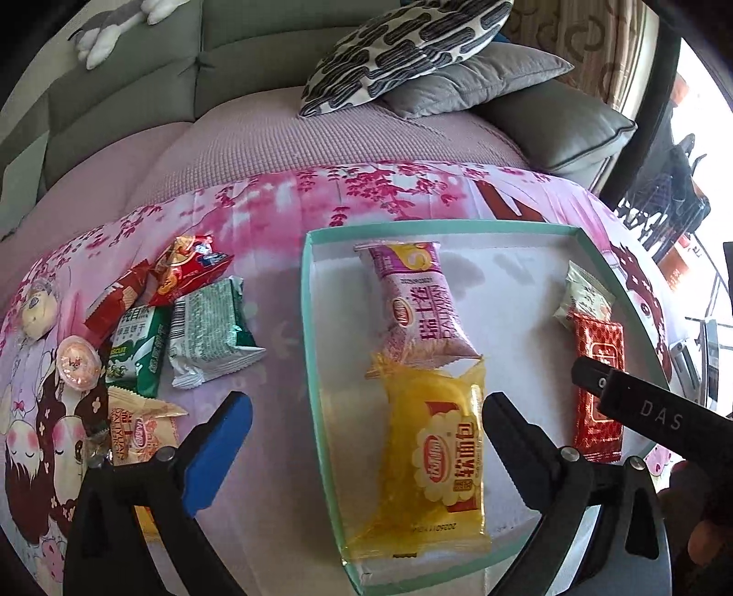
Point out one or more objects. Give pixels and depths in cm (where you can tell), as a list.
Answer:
- yellow packet (435, 463): 10.2 cm
- cloth (284, 330): 18.6 cm
- loose snacks (183, 321): 15.9 cm
- purple packet (422, 303): 15.7 cm
- tray (316, 321)

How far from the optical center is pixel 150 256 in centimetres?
22.0

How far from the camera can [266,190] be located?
0.888 ft

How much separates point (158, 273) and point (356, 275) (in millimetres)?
165

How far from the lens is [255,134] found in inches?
13.92

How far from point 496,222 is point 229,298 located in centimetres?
22.1

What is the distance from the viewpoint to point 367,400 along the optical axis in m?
0.162

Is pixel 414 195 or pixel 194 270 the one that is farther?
pixel 414 195

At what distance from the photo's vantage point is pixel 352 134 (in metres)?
0.350

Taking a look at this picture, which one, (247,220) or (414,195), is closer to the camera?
(247,220)

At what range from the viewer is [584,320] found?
167mm

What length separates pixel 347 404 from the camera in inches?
6.30

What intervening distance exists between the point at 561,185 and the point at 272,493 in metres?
0.524

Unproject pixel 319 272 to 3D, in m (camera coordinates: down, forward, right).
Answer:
(-0.033, 0.212, -0.035)

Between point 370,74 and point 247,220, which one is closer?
point 247,220

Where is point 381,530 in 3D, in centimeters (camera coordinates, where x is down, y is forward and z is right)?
(9.6, 9.9, 0.7)

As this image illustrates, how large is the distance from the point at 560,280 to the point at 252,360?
0.895 feet

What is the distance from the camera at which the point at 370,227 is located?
0.672 feet
